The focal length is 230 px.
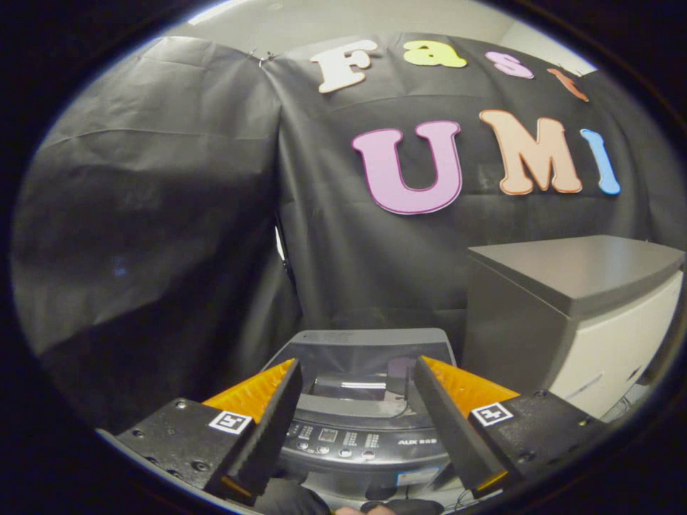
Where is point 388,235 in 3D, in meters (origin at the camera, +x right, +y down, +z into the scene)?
(0.064, -0.036, 0.325)

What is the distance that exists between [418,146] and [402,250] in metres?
0.175

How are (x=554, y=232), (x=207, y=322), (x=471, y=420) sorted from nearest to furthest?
1. (x=471, y=420)
2. (x=554, y=232)
3. (x=207, y=322)

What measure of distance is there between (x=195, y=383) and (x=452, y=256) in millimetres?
464

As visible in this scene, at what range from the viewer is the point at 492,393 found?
2.85 inches

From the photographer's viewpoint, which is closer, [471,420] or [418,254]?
[471,420]

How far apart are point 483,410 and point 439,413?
1.20 inches

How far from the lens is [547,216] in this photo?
9.28 inches

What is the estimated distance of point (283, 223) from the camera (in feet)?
1.229

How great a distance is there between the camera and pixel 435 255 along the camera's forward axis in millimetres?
309

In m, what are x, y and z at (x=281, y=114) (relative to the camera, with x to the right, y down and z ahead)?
(-0.110, -0.282, 0.320)

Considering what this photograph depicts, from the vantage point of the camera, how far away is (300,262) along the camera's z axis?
1.198 feet

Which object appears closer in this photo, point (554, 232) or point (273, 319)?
point (554, 232)

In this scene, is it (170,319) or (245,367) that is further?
(245,367)

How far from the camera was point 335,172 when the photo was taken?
0.328 meters

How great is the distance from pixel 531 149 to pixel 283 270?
17.59 inches

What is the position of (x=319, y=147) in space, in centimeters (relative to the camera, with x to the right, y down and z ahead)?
(-3.9, -19.4, 32.3)

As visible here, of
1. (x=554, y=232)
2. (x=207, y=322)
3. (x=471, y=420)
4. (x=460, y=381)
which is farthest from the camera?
(x=207, y=322)

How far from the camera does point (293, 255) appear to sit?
0.368 metres

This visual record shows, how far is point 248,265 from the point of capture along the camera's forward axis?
1.170 feet

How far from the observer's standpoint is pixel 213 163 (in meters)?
0.297

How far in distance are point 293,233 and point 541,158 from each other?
407 millimetres

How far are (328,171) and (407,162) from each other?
11.7 centimetres
